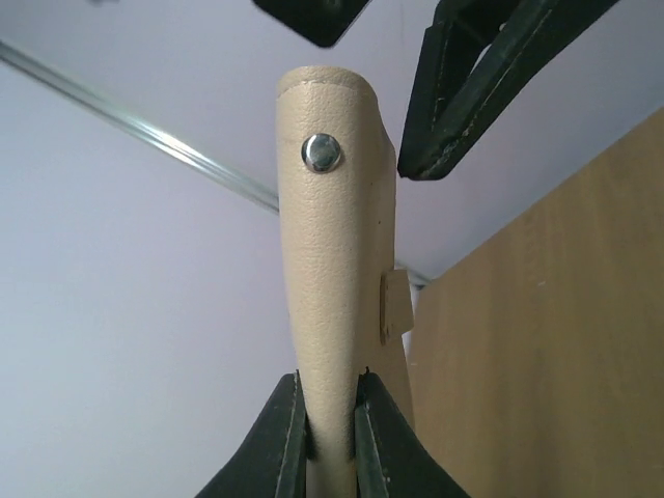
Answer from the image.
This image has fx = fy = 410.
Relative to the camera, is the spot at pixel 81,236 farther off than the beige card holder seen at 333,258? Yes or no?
Yes
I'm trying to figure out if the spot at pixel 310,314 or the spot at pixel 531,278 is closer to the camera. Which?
spot at pixel 310,314
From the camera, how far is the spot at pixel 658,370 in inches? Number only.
13.0
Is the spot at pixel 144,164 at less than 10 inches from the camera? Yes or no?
No
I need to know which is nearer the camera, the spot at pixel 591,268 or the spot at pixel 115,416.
spot at pixel 591,268
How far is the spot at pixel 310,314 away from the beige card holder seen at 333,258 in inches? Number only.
0.4
